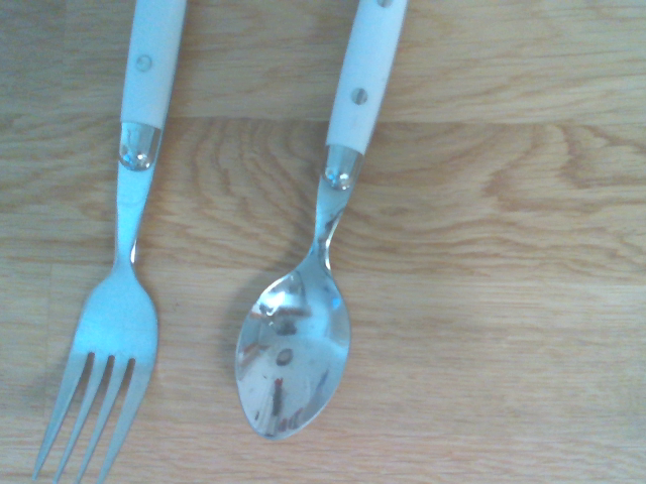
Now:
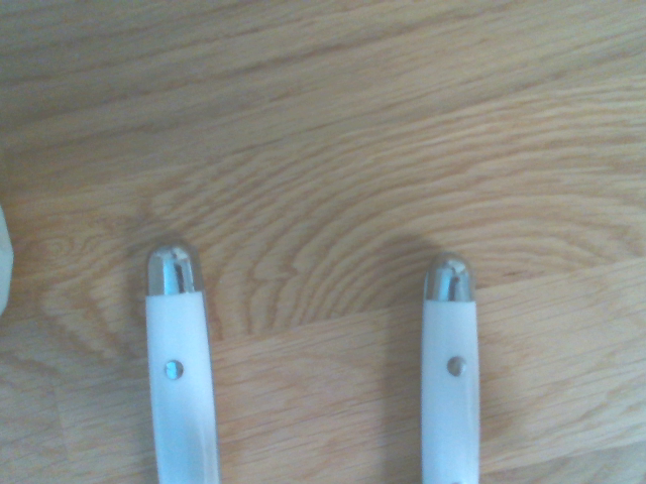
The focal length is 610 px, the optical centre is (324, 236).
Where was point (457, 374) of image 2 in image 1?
[384, 6]
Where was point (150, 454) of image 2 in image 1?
[129, 45]
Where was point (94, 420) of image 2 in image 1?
[91, 9]
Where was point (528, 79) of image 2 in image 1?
out of view
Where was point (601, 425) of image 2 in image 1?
[498, 102]
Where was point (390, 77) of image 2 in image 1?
out of view
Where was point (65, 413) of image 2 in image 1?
out of view
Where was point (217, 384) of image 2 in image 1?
[193, 2]
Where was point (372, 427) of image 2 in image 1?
[309, 64]
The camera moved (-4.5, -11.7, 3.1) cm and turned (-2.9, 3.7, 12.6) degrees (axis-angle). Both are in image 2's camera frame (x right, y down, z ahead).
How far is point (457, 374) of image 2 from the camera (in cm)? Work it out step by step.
Match in image 1: (384, 6)
Lens distortion: small
Without the rotation = (384, 6) rotated by (2.9, -3.7, -12.6) degrees = (290, -33)
Parallax in y = -33 - 374 = -407 px
Pixels from centre = -33 - 236 = -269 px
Depth = (focal length × move down - pixels from centre × move ahead) / parallax = (610 × (-11.7) - (-269) × 3.1) / (-407) = (-7137 - (-833.9)) / (-407) = -6303.1 / (-407) = 15.5 cm
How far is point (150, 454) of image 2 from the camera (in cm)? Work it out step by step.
Match in image 1: (129, 45)
Lens distortion: small
Without the rotation = (129, 45) rotated by (2.9, -3.7, -12.6) degrees = (39, 59)
Parallax in y = 59 - 454 = -395 px
Pixels from centre = 59 - 236 = -177 px
Depth = (focal length × move down - pixels from centre × move ahead) / parallax = (610 × (-11.7) - (-177) × 3.1) / (-395) = (-7137 - (-548.7)) / (-395) = -6588.3 / (-395) = 16.7 cm
